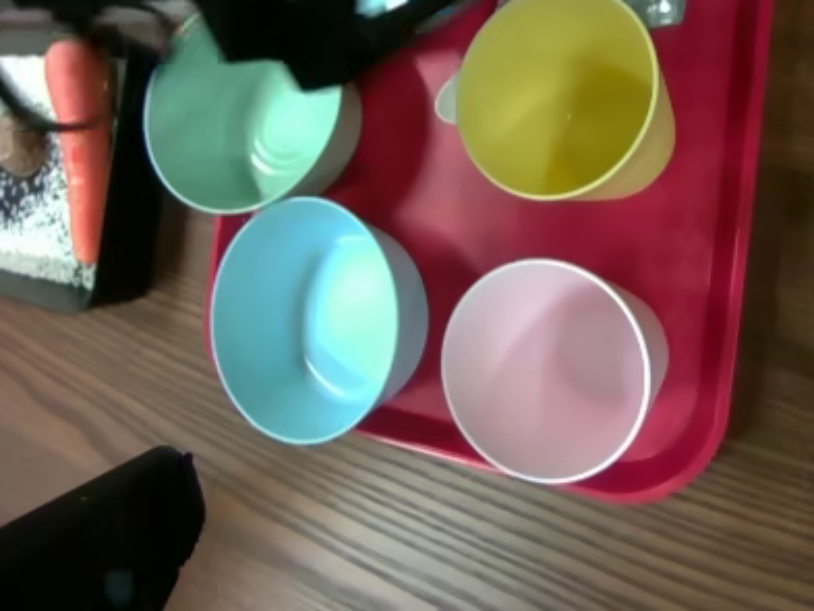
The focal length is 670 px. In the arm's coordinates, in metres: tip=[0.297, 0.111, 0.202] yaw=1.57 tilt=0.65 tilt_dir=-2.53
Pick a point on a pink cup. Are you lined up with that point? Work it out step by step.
Pink cup: pixel (547, 373)
Where the gripper would land if lowered straight down: (706, 362)
Error right in the image ≈ -0.067 m
Error up in the image ≈ -0.007 m
Image right, in the arm's axes = (cos(yaw), sin(yaw)) = (cos(1.57), sin(1.57)) = (0.001, 1.000)
Image up, in the arm's axes = (-sin(yaw), cos(yaw)) = (-1.000, 0.001)
Move = error right * image right + error up * image up = -0.067 * (0.001, 1.000) + (-0.007) * (-1.000, 0.001) = (0.007, -0.067) m
New position = tip + move = (0.297, 0.111) + (0.007, -0.067) = (0.304, 0.044) m
Length of the move = sqrt(0.007^2 + (-0.067)^2) = 0.067 m
Lined up (within 0.02 m)? 0.067 >= 0.02, so no
